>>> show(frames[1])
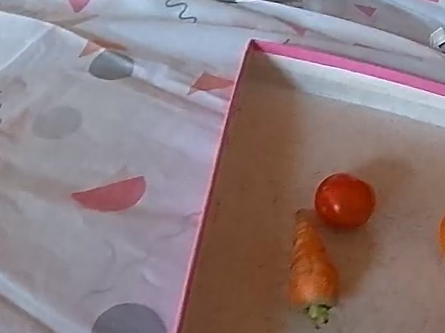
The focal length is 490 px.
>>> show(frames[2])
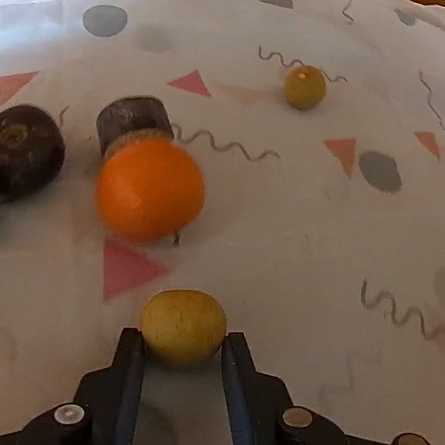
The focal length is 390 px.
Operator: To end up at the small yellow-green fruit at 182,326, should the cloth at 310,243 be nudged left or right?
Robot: Left
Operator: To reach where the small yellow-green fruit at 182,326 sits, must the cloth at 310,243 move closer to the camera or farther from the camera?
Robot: Closer
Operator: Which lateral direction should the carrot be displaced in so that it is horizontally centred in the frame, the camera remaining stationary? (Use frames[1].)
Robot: Left
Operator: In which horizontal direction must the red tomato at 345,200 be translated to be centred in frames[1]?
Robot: Left
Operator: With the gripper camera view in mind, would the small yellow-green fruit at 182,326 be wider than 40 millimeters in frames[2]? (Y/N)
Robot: N
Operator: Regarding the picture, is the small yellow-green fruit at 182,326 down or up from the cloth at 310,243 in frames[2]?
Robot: Down
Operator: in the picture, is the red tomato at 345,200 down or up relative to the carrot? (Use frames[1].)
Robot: Up
